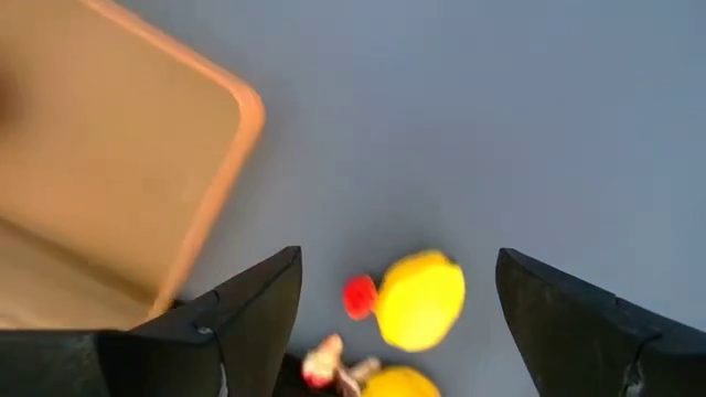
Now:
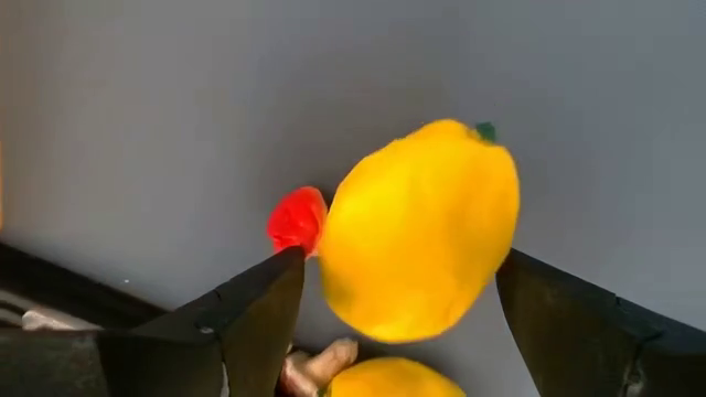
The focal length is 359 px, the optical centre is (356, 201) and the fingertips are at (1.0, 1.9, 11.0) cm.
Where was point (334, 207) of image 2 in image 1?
[384, 292]
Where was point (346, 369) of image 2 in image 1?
[377, 371]
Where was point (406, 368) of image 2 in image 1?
[408, 374]
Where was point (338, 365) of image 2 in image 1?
[372, 369]
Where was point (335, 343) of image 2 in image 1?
[367, 358]
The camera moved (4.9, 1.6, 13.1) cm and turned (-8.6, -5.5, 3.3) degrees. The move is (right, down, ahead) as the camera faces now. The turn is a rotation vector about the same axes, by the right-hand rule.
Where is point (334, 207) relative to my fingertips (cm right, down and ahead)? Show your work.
Same point in image 1: (384, 292)
Lens distortion: small
Without the rotation = (384, 292) rotated by (8.6, 5.5, -3.3) degrees = (422, 234)
Parallax in x = 422 - 334 = 88 px
Pixels from centre = 422 - 356 = 66 px
Depth = (focal length * move right - pixels from centre * move ahead) / parallax = (359 * 4.9 - 66 * 13.1) / 88 = (1759.1 - 864.6) / 88 = 894.5 / 88 = 10.2 cm
Right of the camera = (x - centre x) * depth / focal length = (334 - 356) * 10.2 / 359 = -0.6 cm
Down from the camera = (y - centre y) * depth / focal length = (207 - 201) * 10.2 / 359 = 0.2 cm
From the fingertips = (right, down, depth) - fingertips = (-0.6, 0.2, 10.2) - (1.0, 1.9, 11.0) = (-1.6, -1.7, -0.8) cm
Would closing now pinch that exact spot? no
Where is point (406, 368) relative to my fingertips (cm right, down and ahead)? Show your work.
Same point in image 1: (408, 374)
Lens distortion: small
Without the rotation = (408, 374) rotated by (8.6, 5.5, -3.3) degrees = (448, 310)
Parallax in y = 310 - 368 = -58 px
Pixels from centre = 310 - 201 = 109 px
Depth = (focal length * move down - pixels from centre * move ahead) / parallax = (359 * 1.6 - 109 * 13.1) / (-58) = (574.4 - 1427.9) / (-58) = -853.5 / (-58) = 14.7 cm
Right of the camera = (x - centre x) * depth / focal length = (406 - 356) * 14.7 / 359 = 2.0 cm
Down from the camera = (y - centre y) * depth / focal length = (368 - 201) * 14.7 / 359 = 6.8 cm
From the fingertips = (right, down, depth) - fingertips = (2.0, 6.8, 14.7) - (1.0, 1.9, 11.0) = (1.0, 4.9, 3.7) cm
Would closing now pinch that exact spot? no
